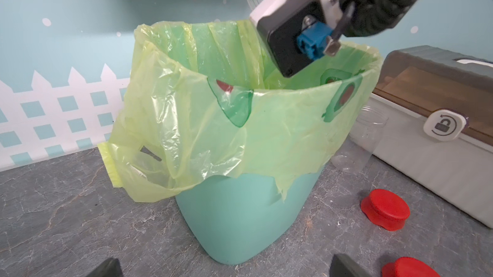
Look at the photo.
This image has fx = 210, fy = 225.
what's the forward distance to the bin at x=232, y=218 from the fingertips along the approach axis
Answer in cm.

10.0 cm forward.

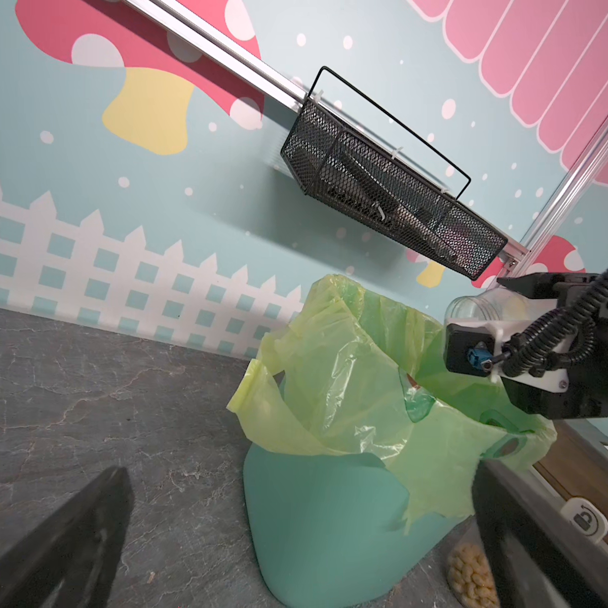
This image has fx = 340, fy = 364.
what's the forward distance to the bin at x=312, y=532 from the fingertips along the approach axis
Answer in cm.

11.4 cm forward.

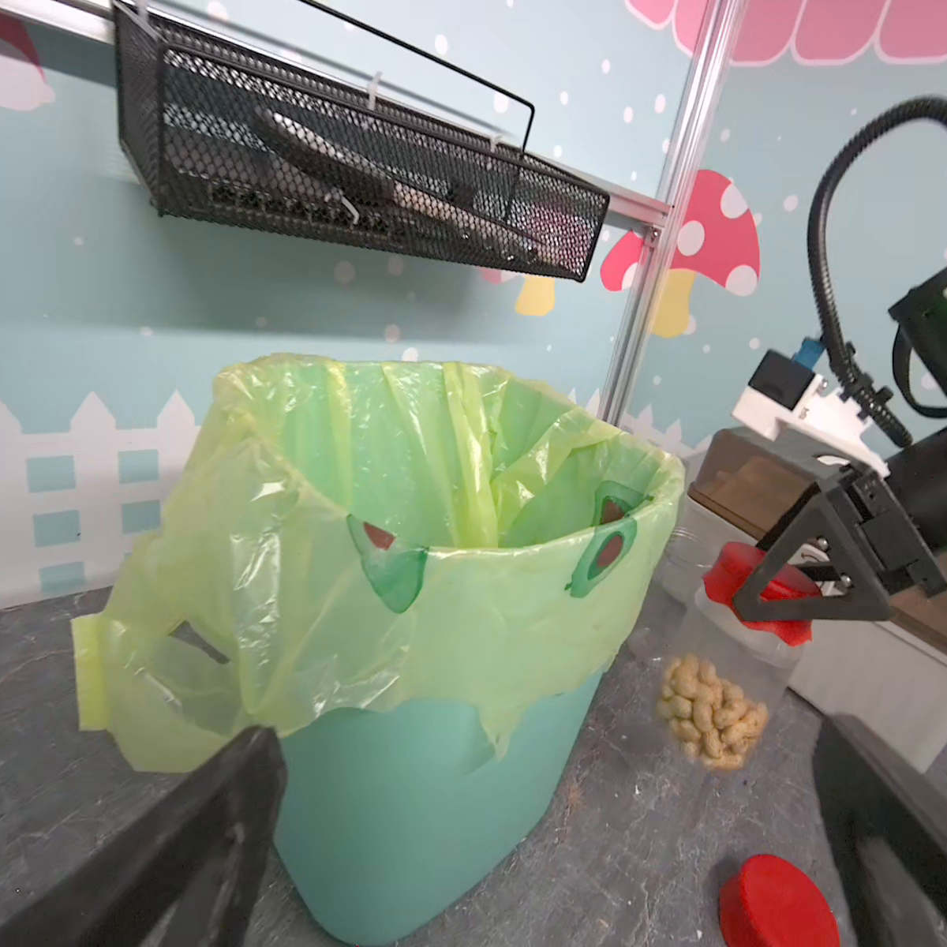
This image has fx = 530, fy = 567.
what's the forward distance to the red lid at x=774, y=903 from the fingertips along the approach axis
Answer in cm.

12.0 cm forward.

